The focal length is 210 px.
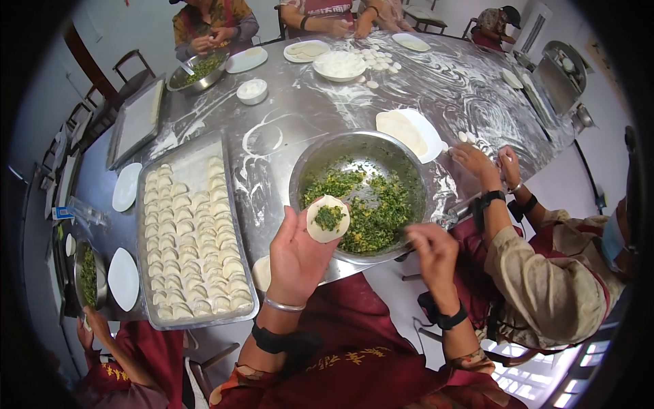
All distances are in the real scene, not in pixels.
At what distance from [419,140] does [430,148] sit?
38 mm

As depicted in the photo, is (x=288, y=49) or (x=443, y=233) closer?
(x=443, y=233)

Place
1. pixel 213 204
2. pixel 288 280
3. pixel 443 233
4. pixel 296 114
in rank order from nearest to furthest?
pixel 288 280, pixel 443 233, pixel 213 204, pixel 296 114

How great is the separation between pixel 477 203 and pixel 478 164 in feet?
0.309

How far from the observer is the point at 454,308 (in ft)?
0.837

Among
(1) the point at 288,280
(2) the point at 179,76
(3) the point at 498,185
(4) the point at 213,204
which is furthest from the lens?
(2) the point at 179,76

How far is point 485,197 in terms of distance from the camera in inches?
13.90

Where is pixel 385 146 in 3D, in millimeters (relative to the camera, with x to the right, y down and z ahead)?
(139, -125, 453)

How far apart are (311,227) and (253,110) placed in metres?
0.474

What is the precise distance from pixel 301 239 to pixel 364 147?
28.4 cm

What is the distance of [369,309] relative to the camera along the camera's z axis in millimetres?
456

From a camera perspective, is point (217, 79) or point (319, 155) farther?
point (217, 79)

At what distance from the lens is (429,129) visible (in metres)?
0.524

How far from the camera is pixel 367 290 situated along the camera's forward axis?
0.505 metres

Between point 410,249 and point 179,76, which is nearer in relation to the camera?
point 410,249

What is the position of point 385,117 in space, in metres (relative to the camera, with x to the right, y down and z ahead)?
(0.169, -0.230, 0.531)

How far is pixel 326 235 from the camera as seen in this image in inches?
12.06

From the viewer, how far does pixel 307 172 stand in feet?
1.465

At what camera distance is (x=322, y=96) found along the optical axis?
0.601m

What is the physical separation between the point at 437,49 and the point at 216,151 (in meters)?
1.163

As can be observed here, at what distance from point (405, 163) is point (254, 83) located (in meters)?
0.526

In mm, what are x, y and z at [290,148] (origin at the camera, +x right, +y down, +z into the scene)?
(-89, -137, 531)

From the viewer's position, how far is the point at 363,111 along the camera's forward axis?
57.5 cm
